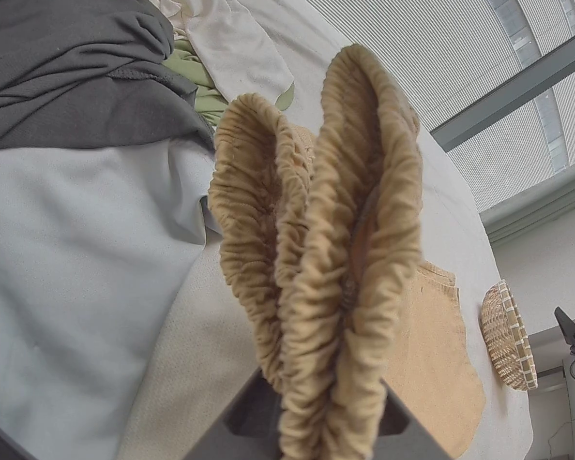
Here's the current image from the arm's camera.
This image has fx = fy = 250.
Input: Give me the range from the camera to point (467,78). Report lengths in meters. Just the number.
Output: 0.951
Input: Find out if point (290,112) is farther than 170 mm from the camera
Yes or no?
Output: yes
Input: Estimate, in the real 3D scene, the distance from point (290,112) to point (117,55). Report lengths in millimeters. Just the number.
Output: 215
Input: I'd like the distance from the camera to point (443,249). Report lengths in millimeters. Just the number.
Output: 457
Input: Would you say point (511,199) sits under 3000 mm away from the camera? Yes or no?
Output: yes
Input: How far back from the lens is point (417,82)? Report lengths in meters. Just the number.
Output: 1.031
